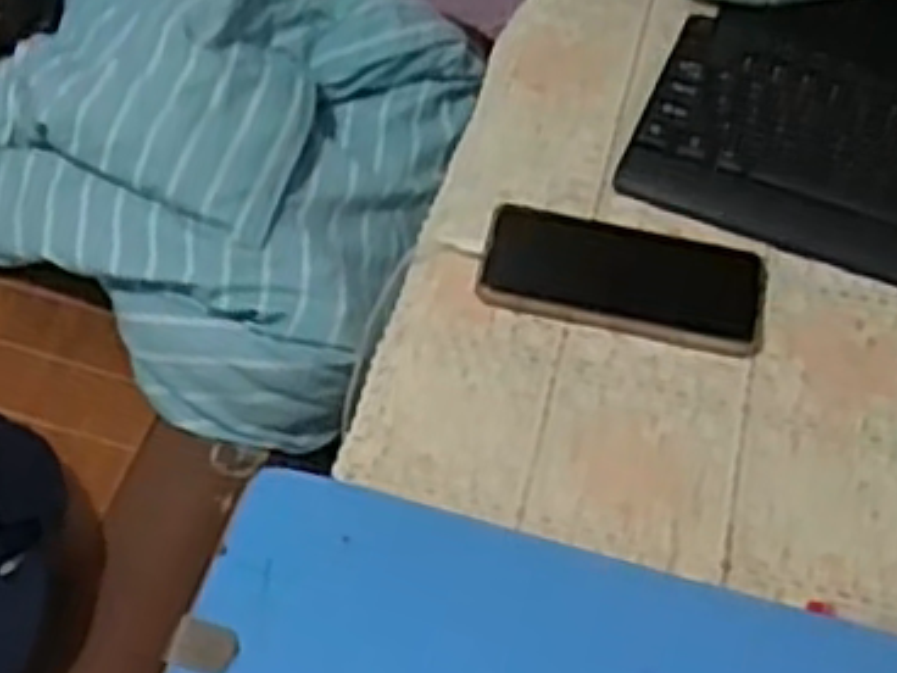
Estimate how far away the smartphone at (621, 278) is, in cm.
82.0
